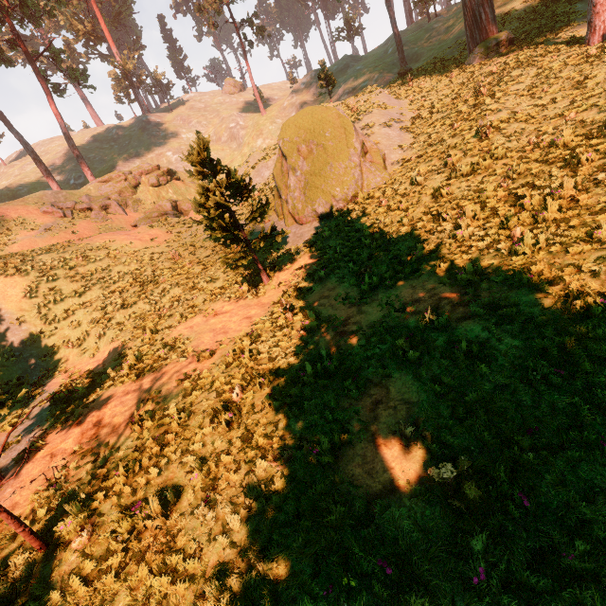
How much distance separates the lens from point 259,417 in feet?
22.0

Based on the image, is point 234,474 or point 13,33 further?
point 13,33

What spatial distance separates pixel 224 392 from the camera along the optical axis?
25.4ft

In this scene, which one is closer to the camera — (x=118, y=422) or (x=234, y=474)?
(x=234, y=474)

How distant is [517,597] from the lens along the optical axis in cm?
329

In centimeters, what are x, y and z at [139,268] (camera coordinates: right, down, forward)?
(-983, -208, 1823)

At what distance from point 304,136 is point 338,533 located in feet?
52.5

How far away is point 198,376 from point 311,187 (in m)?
10.5

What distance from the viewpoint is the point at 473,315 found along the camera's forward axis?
6.27m

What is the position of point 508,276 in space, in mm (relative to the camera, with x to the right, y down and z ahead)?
(4437, -561, 6527)

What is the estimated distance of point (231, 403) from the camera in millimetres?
7270

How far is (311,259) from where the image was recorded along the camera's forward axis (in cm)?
1299

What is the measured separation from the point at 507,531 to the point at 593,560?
2.52 ft

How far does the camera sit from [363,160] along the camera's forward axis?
14.4 meters

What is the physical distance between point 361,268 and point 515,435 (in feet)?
22.7

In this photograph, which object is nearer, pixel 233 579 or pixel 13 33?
pixel 233 579

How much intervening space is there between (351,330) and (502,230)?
15.9 feet

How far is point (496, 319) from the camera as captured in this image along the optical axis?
233 inches

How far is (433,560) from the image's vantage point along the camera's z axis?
369 cm

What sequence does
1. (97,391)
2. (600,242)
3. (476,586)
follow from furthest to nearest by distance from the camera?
(97,391) > (600,242) > (476,586)

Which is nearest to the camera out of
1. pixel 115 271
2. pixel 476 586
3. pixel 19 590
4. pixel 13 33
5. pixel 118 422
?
pixel 476 586

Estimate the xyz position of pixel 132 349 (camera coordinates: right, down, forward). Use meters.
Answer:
(-7.28, 2.00, 12.91)

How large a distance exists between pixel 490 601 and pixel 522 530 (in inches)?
33.3
